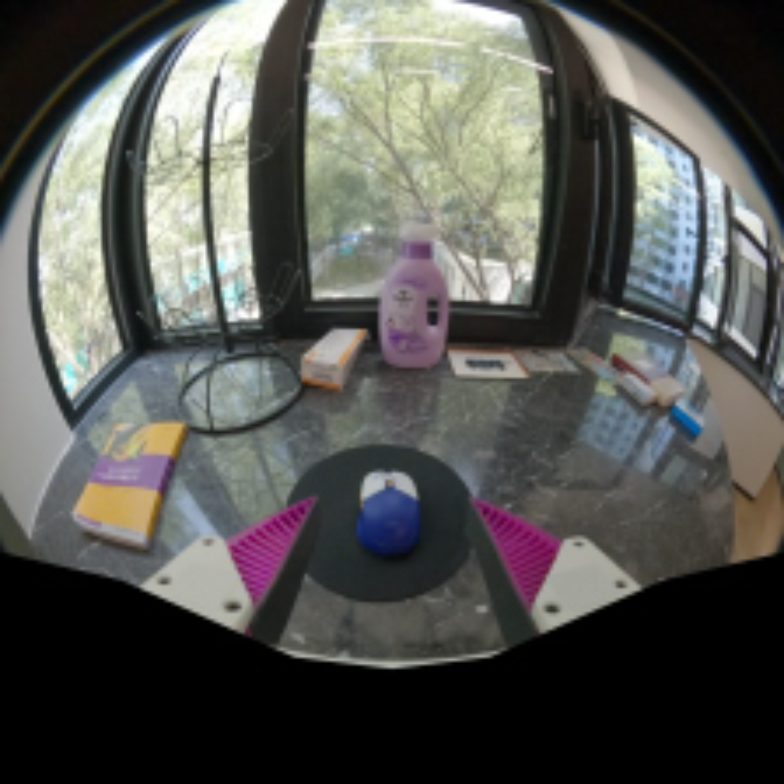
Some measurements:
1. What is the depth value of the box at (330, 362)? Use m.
About 0.506 m.
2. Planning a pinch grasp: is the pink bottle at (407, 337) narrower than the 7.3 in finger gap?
Yes.
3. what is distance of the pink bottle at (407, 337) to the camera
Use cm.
About 55.8 cm.
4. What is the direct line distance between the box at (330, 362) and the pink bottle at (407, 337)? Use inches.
About 5.9 in.
